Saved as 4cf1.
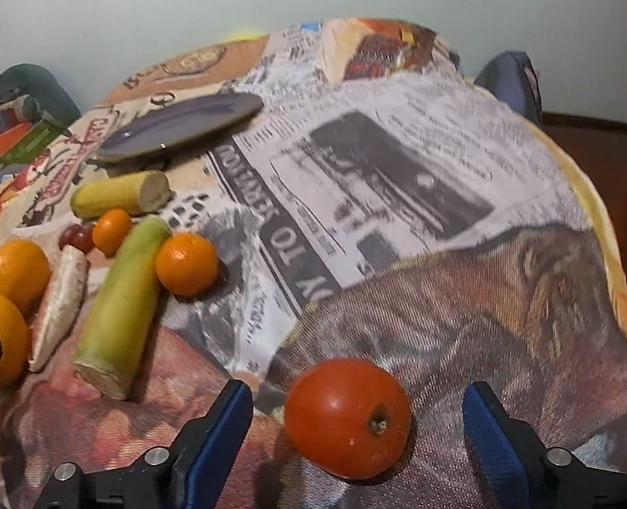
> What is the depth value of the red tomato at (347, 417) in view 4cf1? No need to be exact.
Around 11 cm.
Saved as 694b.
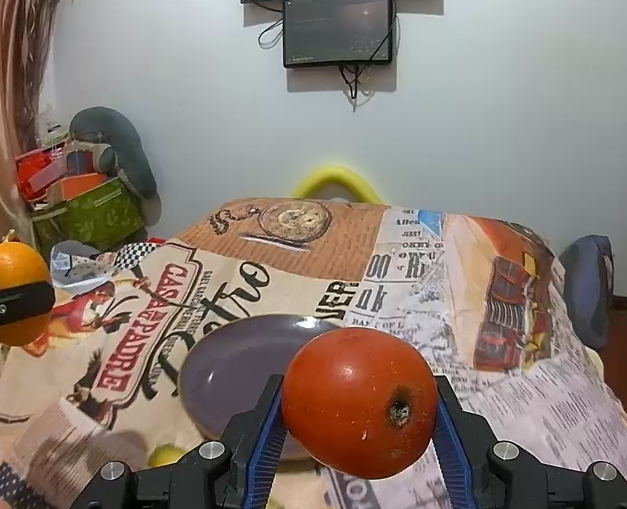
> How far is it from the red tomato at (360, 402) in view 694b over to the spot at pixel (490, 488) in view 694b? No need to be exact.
Around 4 cm.
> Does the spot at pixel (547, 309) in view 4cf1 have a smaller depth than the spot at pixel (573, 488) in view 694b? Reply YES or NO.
NO.
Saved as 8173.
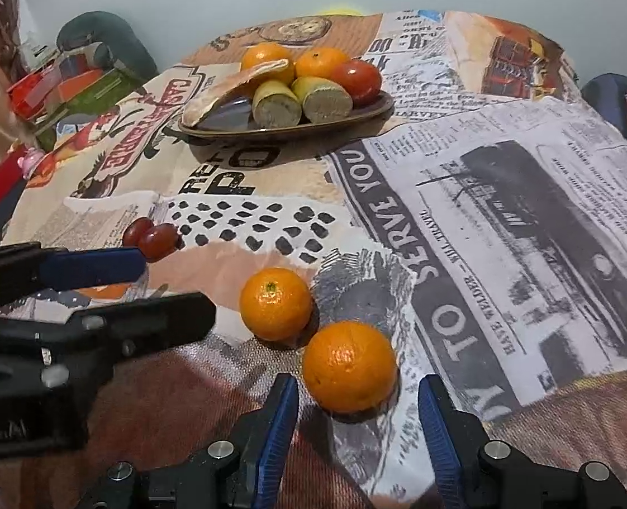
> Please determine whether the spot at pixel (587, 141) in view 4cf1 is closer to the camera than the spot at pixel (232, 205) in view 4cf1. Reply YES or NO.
NO.
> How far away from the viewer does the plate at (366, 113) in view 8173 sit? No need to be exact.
Around 25 cm.
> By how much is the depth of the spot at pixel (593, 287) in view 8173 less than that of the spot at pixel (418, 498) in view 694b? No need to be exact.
6 cm.
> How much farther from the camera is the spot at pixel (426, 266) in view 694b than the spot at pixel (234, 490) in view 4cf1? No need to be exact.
36 cm.
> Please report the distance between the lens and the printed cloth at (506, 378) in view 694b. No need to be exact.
Around 28 cm.
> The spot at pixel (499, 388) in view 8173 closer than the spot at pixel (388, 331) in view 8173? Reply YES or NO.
YES.
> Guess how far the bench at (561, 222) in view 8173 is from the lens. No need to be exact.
Around 17 cm.
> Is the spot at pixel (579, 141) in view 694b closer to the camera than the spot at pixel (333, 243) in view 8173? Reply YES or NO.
NO.
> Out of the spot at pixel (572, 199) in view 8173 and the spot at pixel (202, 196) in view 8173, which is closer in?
The spot at pixel (572, 199) in view 8173.
